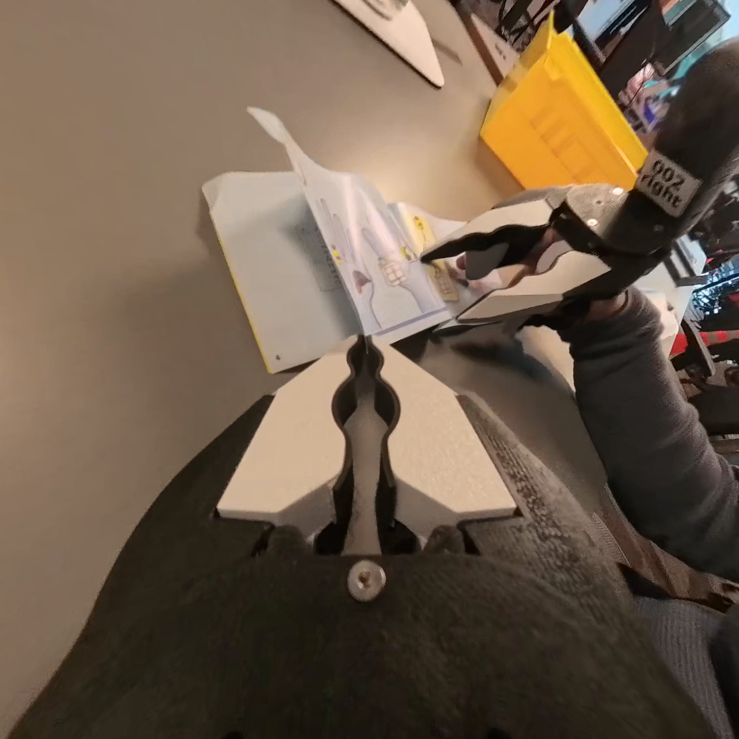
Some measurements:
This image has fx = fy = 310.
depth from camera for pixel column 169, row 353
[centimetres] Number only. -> 12.3
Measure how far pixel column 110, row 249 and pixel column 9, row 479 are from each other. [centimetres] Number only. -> 8.6
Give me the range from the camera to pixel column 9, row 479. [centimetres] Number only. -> 8.9
